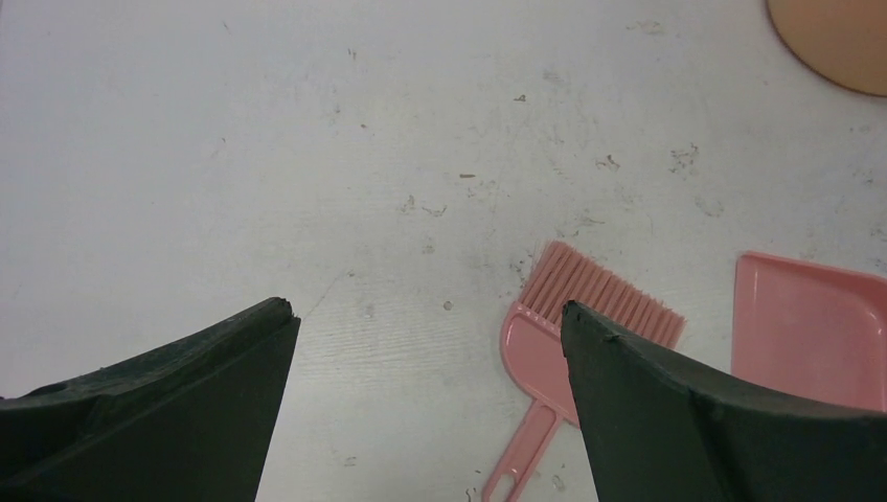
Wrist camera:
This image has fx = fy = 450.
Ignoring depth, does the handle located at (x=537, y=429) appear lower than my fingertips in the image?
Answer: yes
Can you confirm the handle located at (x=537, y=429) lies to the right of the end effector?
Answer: yes
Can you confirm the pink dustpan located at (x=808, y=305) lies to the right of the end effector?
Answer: yes
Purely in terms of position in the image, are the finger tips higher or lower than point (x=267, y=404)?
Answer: higher
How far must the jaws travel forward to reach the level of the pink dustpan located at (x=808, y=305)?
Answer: 11.9 cm
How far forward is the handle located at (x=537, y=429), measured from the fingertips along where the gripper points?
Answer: 2.7 cm
